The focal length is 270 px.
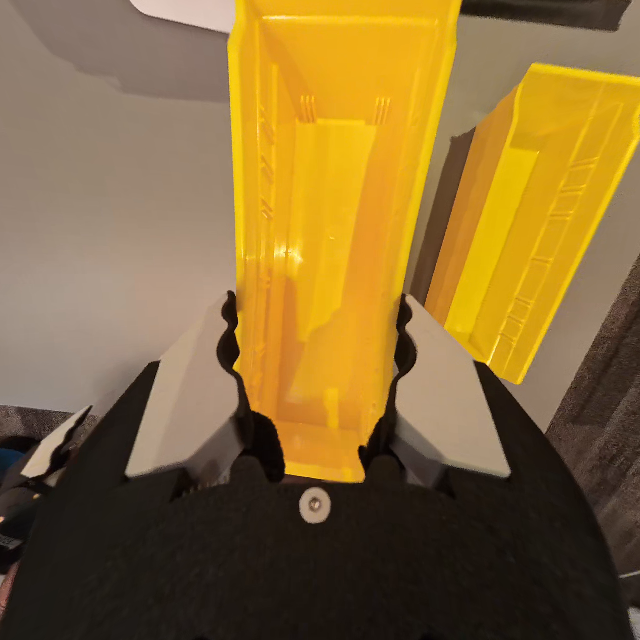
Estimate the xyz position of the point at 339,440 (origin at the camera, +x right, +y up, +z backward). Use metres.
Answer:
(0.017, -0.104, -0.232)

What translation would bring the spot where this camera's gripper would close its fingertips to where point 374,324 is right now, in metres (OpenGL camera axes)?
(0.040, -0.019, -0.042)

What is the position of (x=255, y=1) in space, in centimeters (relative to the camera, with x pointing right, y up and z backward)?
(-3.2, 15.8, -13.3)

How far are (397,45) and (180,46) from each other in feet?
0.928

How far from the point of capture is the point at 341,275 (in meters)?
0.237

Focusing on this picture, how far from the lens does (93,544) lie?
0.157ft

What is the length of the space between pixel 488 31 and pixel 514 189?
160mm

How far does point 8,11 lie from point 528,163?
59.5 cm

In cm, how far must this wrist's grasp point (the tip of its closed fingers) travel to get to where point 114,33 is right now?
39.1

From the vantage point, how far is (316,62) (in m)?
0.163

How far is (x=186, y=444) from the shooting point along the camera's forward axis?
0.209 feet

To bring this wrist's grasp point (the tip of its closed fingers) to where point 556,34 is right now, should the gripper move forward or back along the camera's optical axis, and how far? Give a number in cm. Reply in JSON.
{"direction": "forward", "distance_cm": 12.2}

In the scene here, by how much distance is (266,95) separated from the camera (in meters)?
0.159

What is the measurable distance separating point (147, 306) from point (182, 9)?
34.7 cm

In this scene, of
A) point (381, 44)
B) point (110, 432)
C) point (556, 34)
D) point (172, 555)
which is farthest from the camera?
point (556, 34)

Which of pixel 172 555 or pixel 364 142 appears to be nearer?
pixel 172 555

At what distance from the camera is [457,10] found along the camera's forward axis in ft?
0.382

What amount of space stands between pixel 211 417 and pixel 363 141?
221 millimetres

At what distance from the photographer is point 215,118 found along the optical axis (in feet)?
1.030

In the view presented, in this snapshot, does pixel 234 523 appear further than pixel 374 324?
No

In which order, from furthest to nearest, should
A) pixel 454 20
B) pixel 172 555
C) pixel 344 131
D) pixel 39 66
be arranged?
1. pixel 39 66
2. pixel 344 131
3. pixel 454 20
4. pixel 172 555

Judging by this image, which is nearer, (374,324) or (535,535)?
(535,535)

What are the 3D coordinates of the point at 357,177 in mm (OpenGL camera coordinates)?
(30, 113, -213)

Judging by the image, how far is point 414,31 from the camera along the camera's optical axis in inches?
5.40

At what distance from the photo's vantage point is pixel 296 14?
0.454 feet

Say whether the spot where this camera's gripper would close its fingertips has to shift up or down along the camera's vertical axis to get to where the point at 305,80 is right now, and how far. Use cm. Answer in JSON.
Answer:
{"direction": "up", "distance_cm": 14.2}

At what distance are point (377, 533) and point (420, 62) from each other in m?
0.206
